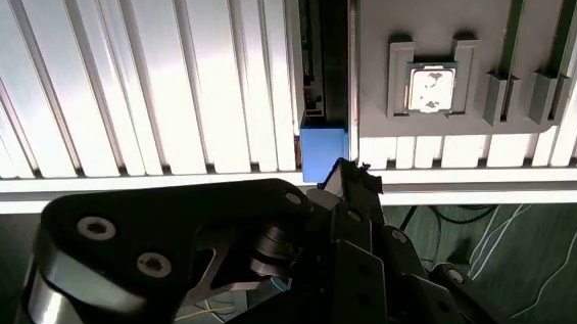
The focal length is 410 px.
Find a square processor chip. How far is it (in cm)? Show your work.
Pixel: (432, 80)
Edges: (430, 63), (430, 112)
Span in the image = 112 − 63 = 49 px
Actual span ≈ 3.5 cm
Depth = focal length × actual span ÷ span in the image = 410 × 3.5 ÷ 49 = 29.3 cm
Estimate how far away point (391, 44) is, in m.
0.285
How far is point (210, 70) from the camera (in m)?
0.313
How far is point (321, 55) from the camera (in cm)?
16.1
